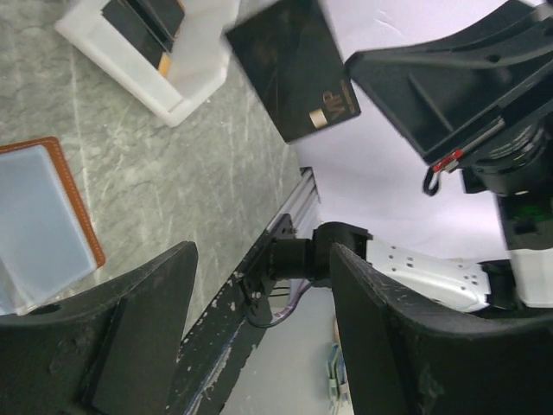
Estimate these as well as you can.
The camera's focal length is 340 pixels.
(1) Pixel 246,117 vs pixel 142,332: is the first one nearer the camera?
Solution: No
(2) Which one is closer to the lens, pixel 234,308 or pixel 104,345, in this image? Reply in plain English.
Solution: Looking at pixel 234,308 and pixel 104,345, the camera sits closer to pixel 104,345.
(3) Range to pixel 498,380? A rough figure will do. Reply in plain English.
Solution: The estimated depth of pixel 498,380 from the camera is 4 centimeters.
